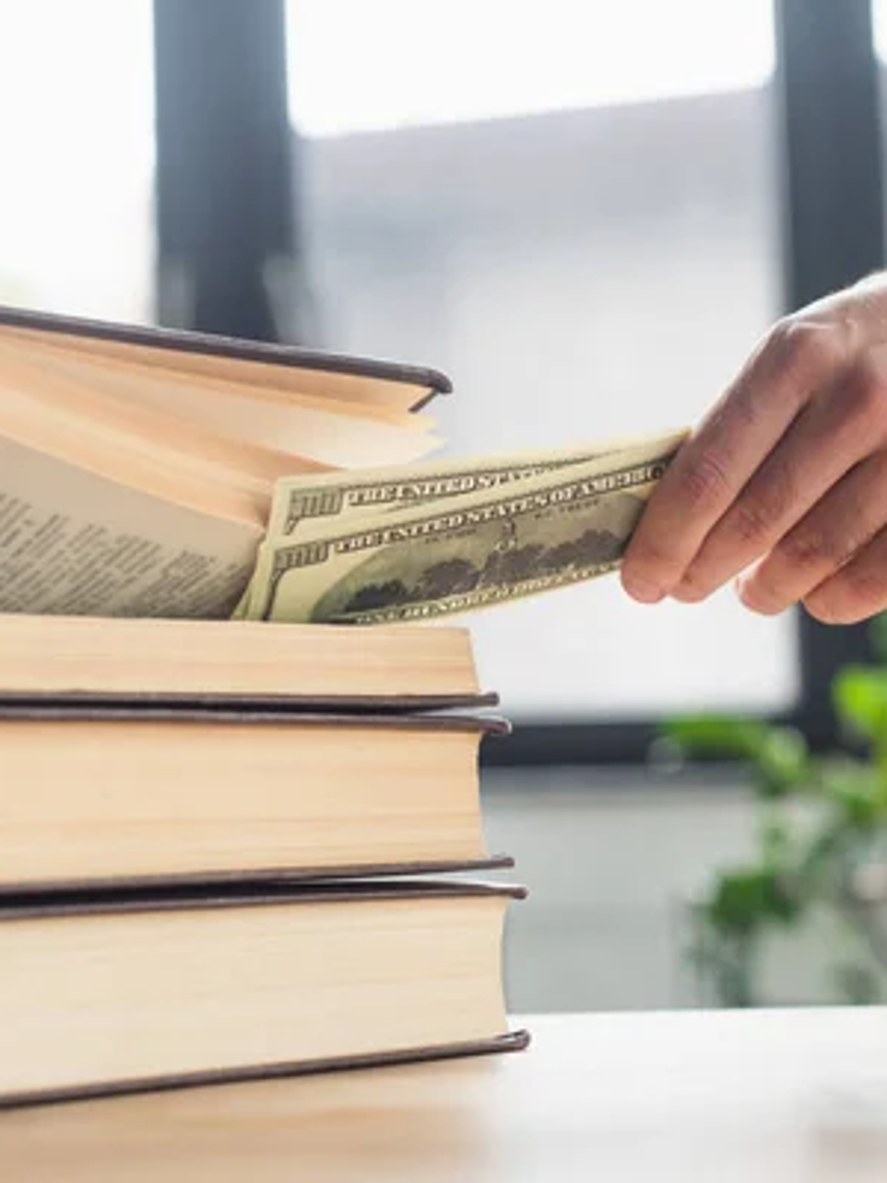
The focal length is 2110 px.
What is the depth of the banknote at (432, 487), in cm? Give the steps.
Endpoints: (268, 525), (643, 441)
True size ≈ 12.7 cm
Size in the image = √((643 − 268)² + (525 − 441)²) = 384 px
Depth = focal length × true size / size in the image = 2110 × 12.7 / 384 = 69.8 cm
